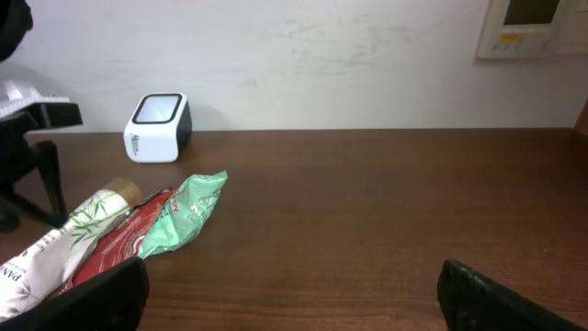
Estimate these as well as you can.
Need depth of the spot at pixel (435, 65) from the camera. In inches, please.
About 22.4 in from the camera.
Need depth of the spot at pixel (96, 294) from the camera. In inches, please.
About 2.8 in from the camera.
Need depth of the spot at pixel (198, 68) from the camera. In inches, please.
About 22.8 in from the camera.
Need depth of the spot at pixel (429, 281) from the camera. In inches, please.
About 11.6 in from the camera.
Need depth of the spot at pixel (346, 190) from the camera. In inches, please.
About 17.1 in from the camera.
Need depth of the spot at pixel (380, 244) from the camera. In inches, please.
About 13.4 in from the camera.
